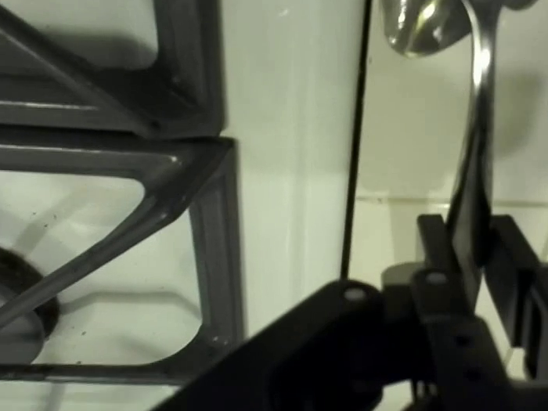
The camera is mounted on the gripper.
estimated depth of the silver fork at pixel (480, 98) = 13.8 cm.
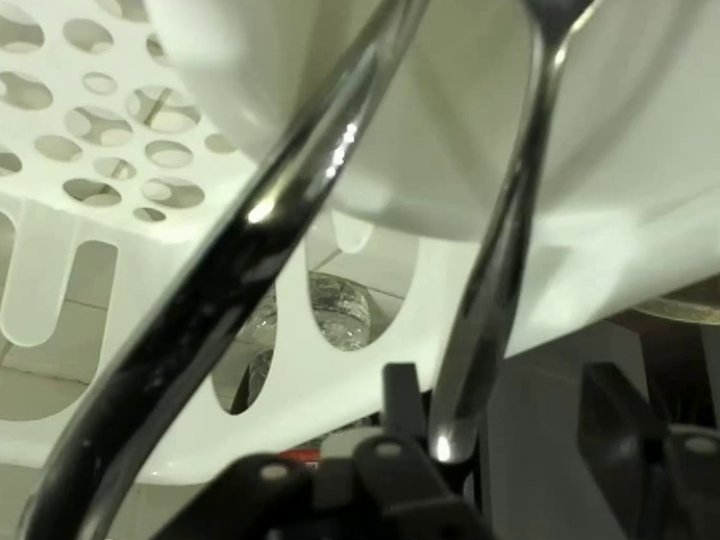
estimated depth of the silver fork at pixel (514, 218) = 14.6 cm.
